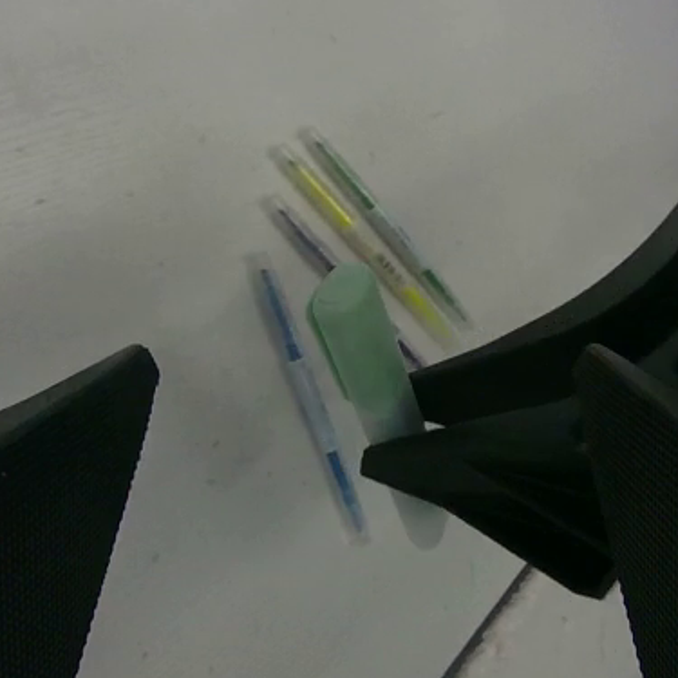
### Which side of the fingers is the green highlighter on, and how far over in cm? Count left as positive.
+0.4

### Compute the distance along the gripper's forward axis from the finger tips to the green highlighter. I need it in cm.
4.4

